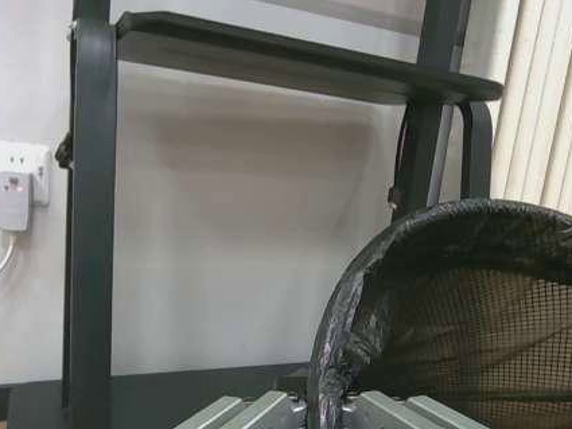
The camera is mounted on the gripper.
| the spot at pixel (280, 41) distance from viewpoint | 56.4cm |
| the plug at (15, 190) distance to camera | 73.6cm |
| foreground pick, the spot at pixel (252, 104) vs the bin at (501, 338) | The bin at (501, 338) |
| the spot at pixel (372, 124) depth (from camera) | 96.2cm |
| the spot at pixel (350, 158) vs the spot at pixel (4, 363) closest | The spot at pixel (4, 363) |
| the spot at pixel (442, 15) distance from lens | 84.1cm |
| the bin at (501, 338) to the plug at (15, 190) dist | 68.0cm |
